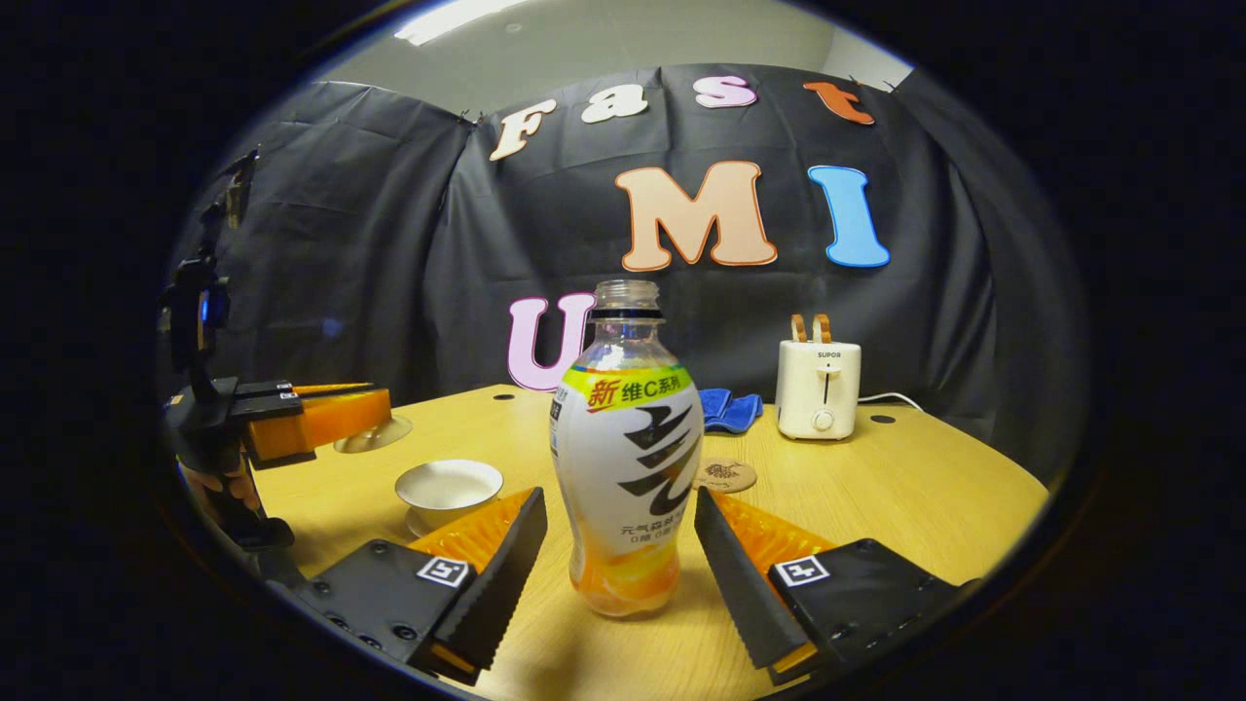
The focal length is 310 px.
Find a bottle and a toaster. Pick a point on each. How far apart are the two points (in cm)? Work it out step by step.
Bottle: at (628, 458), depth ~ 10.5 cm
Toaster: at (819, 387), depth ~ 40.0 cm
Gap in the image plane ~ 28.7 cm
Depth gap = 40.0 - 10.5 = 29.5 cm
Total distance = sqrt(gap in the image plane**2 + depth gap**2) = sqrt(28.7**2 + 29.5**2) = 41.2 cm
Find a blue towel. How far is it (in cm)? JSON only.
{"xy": [730, 407], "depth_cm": 60.4}
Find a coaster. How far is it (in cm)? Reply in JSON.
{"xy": [725, 476], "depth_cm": 33.2}
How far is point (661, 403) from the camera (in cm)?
10.8
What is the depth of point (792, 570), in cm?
6.2
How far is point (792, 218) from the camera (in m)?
0.589
